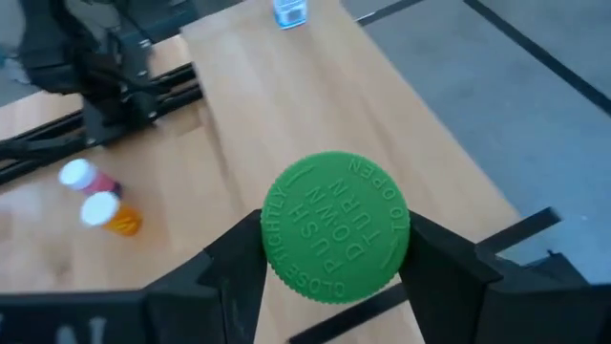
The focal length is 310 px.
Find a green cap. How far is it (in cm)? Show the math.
Position in the image: (336, 214)
Opposite edges: (335, 152), (335, 302)
Span in pixels = 302 - 152 = 150 px
True span ≈ 4.1 cm
Distance = focal length * true span / span in pixels = 310 * 4.1 / 150 = 8.5 cm
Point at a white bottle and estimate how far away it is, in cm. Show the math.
Position in the image: (287, 18)
Opposite edges: (275, 14), (306, 14)
Span in pixels = 306 - 275 = 31 px
True span ≈ 3.7 cm
Distance = focal length * true span / span in pixels = 310 * 3.7 / 31 = 37.0 cm
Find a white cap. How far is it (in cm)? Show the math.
Position in the image: (100, 206)
Opposite edges: (85, 223), (114, 194)
Span in pixels = sqrt((114 - 85)^2 + (223 - 194)^2) = 41 px
True span ≈ 4.8 cm
Distance = focal length * true span / span in pixels = 310 * 4.8 / 41 = 36.3 cm
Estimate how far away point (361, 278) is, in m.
0.082
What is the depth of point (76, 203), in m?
0.474
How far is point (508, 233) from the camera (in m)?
0.194
